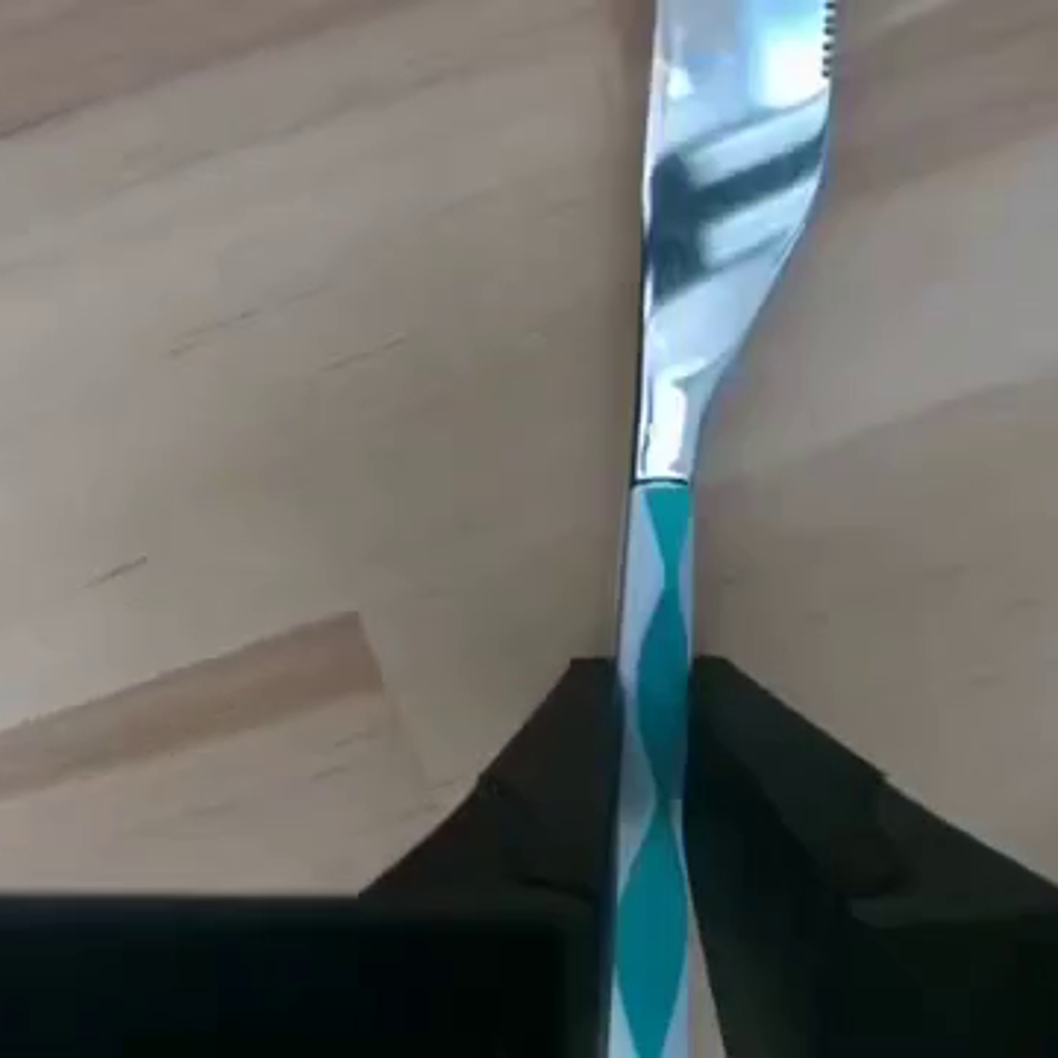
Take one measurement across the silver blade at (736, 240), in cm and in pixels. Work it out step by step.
Real size: about 1.6 cm
Opposite edges: (645, 237), (795, 242)
Size in the image = sqrt((795 - 645)^2 + (242 - 237)^2) = 150 px
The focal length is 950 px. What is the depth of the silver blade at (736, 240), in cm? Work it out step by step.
Depth = focal length * real size / size in the image = 950 * 1.6 / 150 = 10.1 cm
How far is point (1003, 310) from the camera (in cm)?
10.7
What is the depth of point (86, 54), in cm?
9.8
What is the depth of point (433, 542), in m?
0.11
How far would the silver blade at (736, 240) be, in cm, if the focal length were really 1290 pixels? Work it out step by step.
Depth = focal length * real size / size in the image = 1290 * 1.6 / 150 = 13.8 cm
